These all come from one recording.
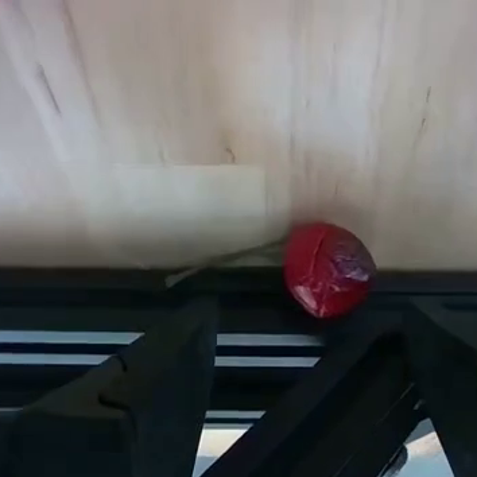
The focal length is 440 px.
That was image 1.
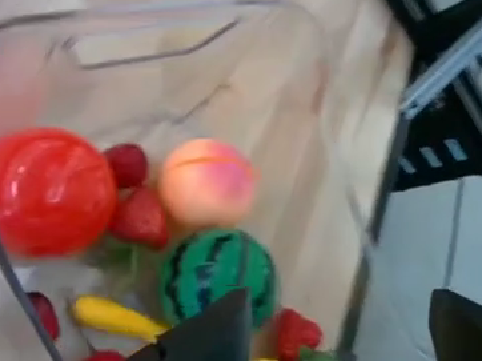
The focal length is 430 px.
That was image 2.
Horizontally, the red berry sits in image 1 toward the right.
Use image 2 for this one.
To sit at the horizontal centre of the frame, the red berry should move right.
